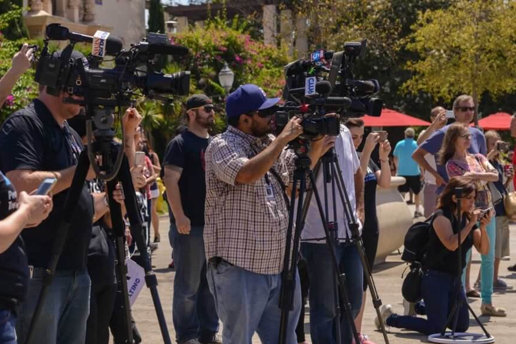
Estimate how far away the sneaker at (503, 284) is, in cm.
1079.7
